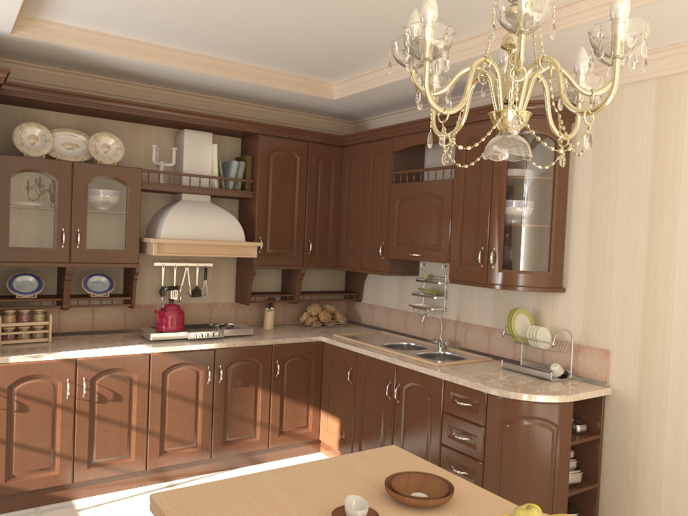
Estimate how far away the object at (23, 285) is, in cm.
355.0
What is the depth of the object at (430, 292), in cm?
405.3
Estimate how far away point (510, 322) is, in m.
3.364
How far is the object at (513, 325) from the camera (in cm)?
337.2
